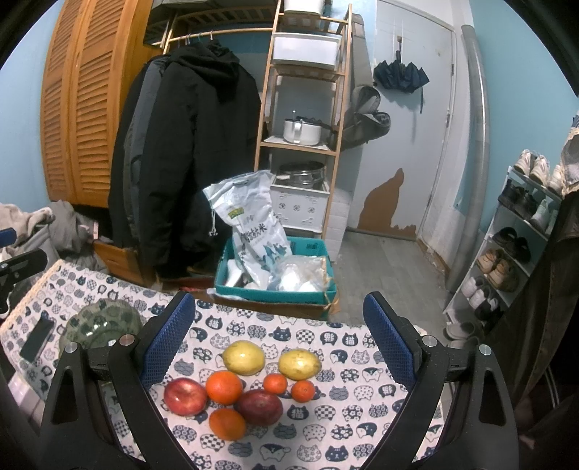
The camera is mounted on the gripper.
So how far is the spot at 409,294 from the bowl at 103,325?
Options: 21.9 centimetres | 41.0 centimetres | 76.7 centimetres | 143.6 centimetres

143.6 centimetres

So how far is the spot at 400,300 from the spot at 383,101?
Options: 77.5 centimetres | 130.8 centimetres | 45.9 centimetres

130.8 centimetres

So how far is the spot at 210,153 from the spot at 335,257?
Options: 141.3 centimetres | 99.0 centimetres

99.0 centimetres

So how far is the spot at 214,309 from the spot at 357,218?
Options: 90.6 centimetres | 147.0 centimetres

147.0 centimetres

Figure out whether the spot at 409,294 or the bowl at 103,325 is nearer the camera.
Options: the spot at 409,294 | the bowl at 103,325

the bowl at 103,325

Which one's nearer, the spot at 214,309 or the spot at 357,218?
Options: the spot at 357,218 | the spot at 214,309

the spot at 214,309

